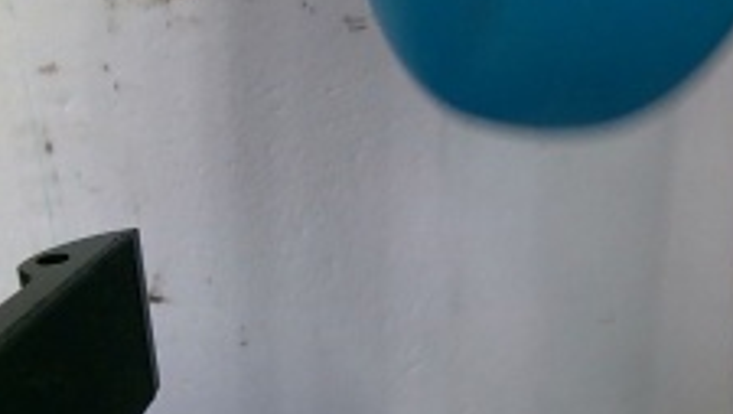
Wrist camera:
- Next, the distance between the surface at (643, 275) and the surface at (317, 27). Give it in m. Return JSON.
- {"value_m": 0.172}
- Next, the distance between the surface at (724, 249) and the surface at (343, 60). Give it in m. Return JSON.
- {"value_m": 0.181}
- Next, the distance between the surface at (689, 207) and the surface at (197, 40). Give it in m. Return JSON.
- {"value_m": 0.215}
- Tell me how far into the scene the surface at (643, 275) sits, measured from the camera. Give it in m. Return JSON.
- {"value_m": 0.297}
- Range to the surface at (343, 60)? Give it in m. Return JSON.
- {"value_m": 0.289}
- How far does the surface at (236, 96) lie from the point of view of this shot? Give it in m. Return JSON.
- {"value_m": 0.293}
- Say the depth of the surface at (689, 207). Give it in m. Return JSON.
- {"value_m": 0.292}
